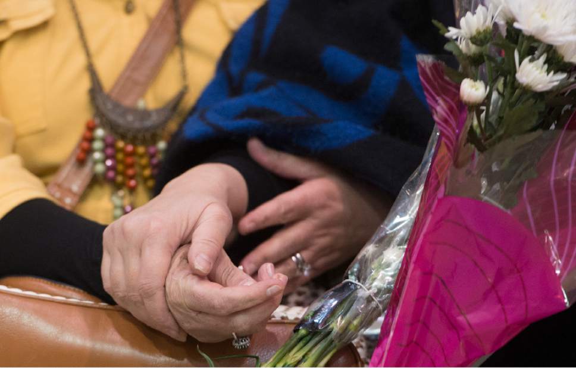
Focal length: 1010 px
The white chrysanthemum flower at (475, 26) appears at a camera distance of 32.9in.
